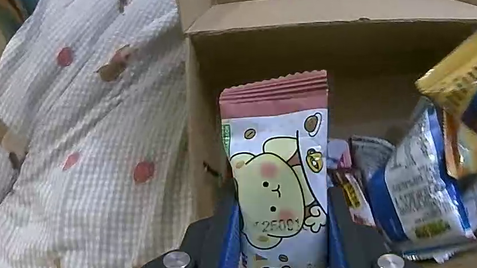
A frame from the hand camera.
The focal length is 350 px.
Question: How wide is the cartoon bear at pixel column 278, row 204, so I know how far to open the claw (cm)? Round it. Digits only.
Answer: 2

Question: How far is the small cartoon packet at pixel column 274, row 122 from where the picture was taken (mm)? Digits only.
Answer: 108

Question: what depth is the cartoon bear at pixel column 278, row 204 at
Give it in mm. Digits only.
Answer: 104

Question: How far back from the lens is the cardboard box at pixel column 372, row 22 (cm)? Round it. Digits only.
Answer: 24

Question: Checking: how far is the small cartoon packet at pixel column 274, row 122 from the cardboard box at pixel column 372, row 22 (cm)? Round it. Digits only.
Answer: 16

